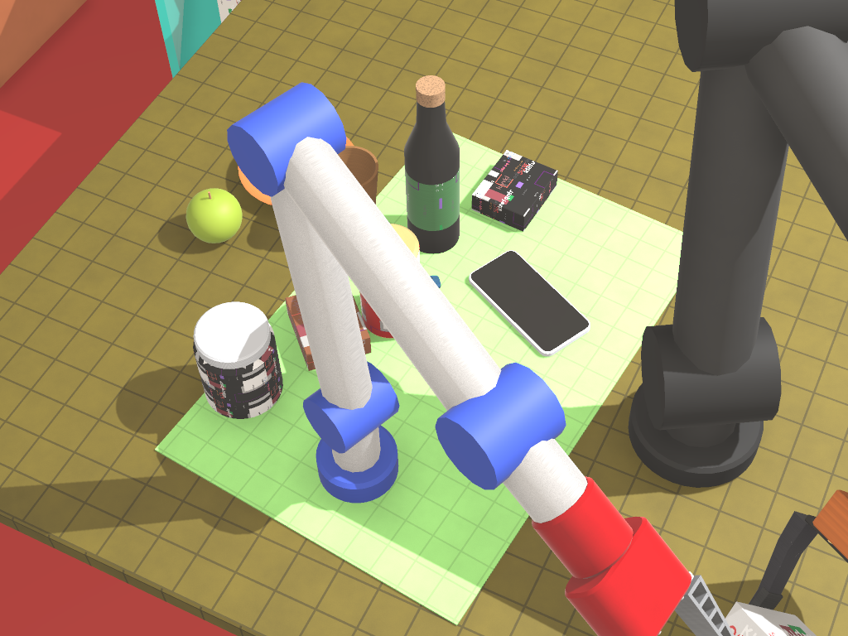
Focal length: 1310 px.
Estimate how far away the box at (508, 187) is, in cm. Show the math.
Actual span ~ 7.5 cm
Edge pixels: (485, 177), (544, 202)
Span in the image = sqrt((544 - 485)**2 + (202 - 177)**2) = 64 px
Depth = focal length * actual span / span in the image = 1310 * 7.5 / 64 = 153.5 cm
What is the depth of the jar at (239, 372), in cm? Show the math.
Actual span ~ 12.2 cm
Edge pixels: (226, 303), (248, 417)
Span in the image = sqrt((248 - 226)**2 + (417 - 303)**2) = 116 px
Depth = focal length * actual span / span in the image = 1310 * 12.2 / 116 = 137.8 cm
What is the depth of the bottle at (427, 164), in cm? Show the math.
Actual span ~ 5.8 cm
Edge pixels: (405, 164), (459, 164)
Span in the image = 459 - 405 = 54 px
Depth = focal length * actual span / span in the image = 1310 * 5.8 / 54 = 140.7 cm
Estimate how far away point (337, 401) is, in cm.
119.3
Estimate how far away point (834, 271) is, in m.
1.474
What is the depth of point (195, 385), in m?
1.397
